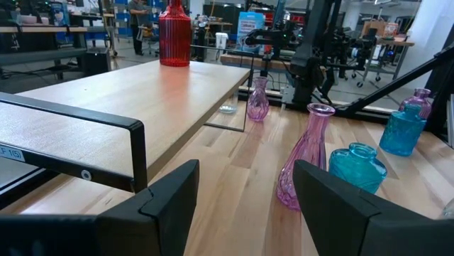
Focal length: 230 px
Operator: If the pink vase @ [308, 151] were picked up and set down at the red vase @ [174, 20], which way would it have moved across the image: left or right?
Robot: left
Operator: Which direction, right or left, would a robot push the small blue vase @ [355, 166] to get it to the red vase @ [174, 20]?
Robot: left
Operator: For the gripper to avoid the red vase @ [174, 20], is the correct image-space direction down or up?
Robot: down
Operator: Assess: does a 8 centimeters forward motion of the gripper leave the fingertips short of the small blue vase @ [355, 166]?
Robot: yes
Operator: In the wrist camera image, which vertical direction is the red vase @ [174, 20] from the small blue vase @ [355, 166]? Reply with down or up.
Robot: up
